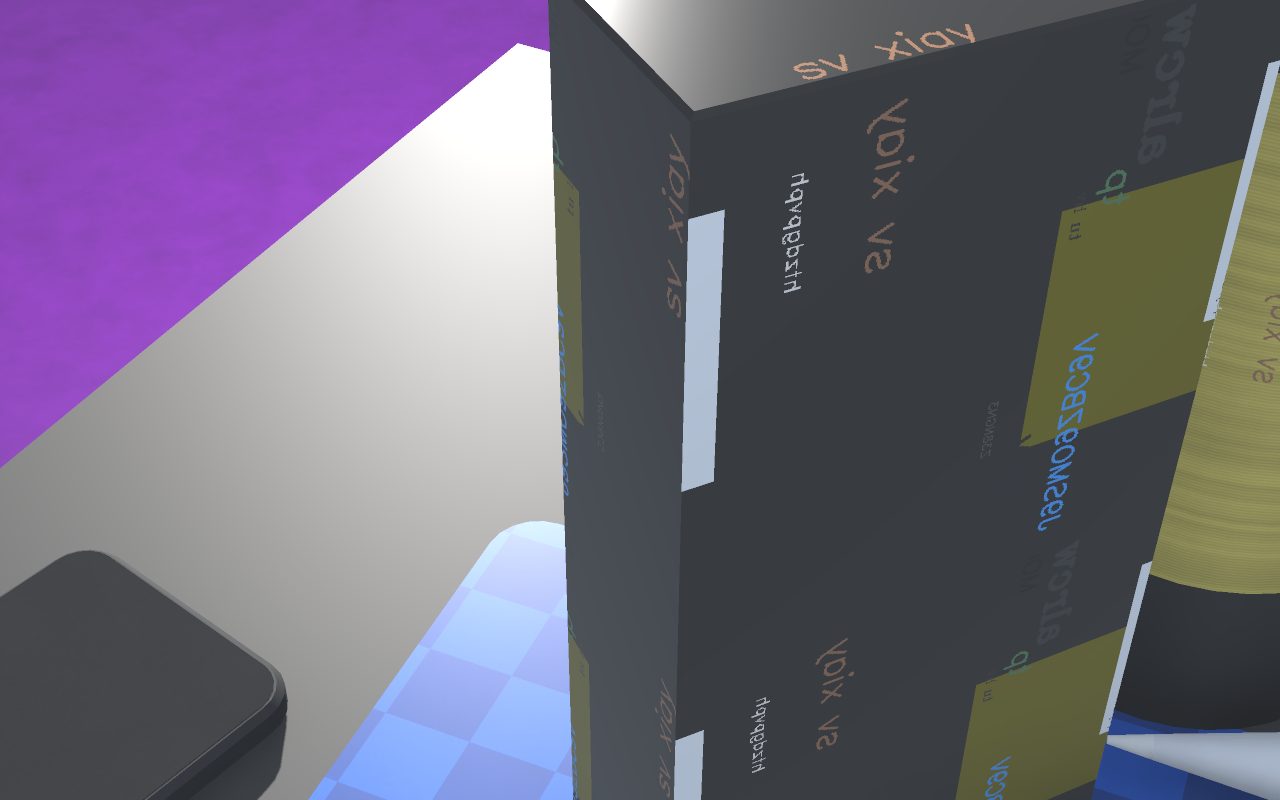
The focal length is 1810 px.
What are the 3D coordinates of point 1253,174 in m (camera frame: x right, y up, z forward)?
(0.100, 0.037, 0.294)

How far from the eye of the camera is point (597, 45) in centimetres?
22.1

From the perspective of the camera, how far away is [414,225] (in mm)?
516

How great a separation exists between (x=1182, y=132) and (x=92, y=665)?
247 millimetres

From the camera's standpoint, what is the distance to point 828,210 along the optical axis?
0.718 feet

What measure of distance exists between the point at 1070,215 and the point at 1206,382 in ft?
0.313

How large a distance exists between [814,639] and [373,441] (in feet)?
0.650

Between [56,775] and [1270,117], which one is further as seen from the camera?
[56,775]

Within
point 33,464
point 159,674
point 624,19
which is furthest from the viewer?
point 33,464

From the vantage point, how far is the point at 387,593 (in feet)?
1.324

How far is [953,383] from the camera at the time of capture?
0.816 ft

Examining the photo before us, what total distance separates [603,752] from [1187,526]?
120mm

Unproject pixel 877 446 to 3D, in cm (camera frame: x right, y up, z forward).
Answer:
(3.3, -0.6, 24.9)

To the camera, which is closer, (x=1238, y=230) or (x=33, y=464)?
(x=1238, y=230)

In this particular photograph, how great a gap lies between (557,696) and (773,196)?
0.190m

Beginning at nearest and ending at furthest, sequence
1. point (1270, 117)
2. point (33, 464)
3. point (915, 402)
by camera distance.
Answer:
point (915, 402)
point (1270, 117)
point (33, 464)

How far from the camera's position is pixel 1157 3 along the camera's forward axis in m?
0.223

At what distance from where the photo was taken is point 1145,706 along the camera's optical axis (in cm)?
37.3

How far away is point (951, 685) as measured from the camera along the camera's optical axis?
11.56 inches

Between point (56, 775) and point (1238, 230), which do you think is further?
point (56, 775)

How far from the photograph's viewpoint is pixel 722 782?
28.1 centimetres

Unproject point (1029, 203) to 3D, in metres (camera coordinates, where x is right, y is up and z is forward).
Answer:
(0.050, 0.025, 0.234)

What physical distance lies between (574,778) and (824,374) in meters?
0.124
